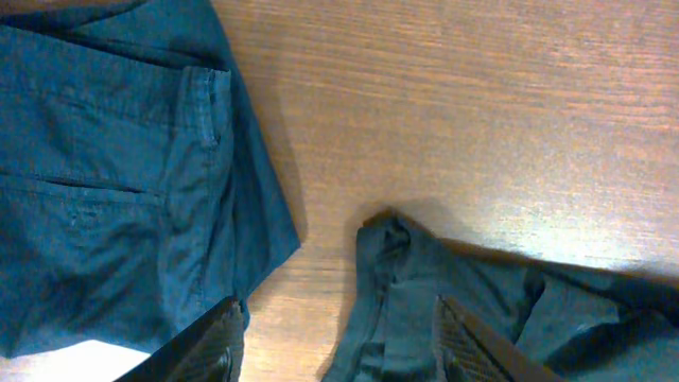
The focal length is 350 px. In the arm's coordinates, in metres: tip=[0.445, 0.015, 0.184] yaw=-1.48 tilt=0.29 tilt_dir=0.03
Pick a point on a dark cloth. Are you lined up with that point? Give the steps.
Dark cloth: pixel (146, 229)
Where the gripper would land: (334, 193)
Gap right in the image ≈ -0.147 m
Gap up in the image ≈ -0.027 m
Image right, in the arm's axes = (cos(yaw), sin(yaw)) = (cos(-1.48), sin(-1.48)) = (0.091, -0.996)
Image up, in the arm's axes = (-sin(yaw), cos(yaw)) = (0.996, 0.091)
Move = gap right * image right + gap up * image up = -0.147 * (0.091, -0.996) + (-0.027) * (0.996, 0.091) = (-0.040, 0.144) m
Goal = tip + move = (0.445, 0.015) + (-0.040, 0.144) = (0.405, 0.159) m
Length of the move = sqrt((-0.040)^2 + 0.144^2) = 0.149 m
Lined up (within 0.02 m)? 0.149 >= 0.02, so no
